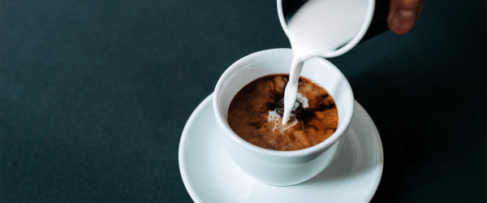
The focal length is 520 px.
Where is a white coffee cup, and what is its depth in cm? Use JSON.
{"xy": [282, 159], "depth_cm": 32.8}
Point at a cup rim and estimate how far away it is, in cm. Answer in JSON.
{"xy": [274, 152], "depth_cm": 32.4}
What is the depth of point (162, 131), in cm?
45.4
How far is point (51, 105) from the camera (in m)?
0.472
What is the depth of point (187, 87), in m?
0.482
